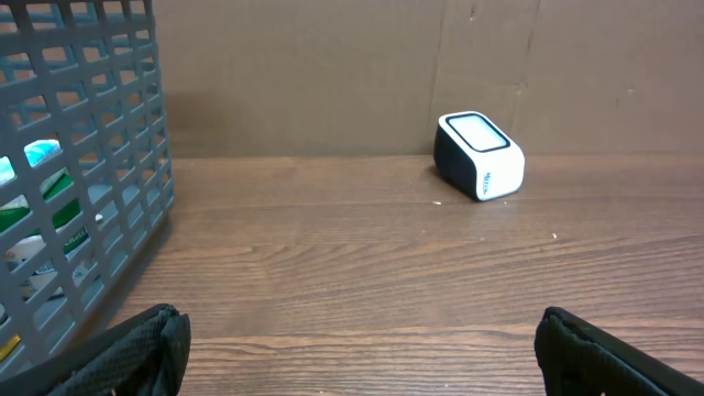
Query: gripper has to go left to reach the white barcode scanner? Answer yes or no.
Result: no
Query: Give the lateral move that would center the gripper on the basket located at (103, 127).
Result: 0.185 meters to the left
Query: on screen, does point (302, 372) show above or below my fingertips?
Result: below
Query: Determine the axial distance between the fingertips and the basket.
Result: 0.189 meters
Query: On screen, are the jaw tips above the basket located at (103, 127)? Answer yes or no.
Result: no
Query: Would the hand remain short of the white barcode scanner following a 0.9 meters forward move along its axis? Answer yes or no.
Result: no
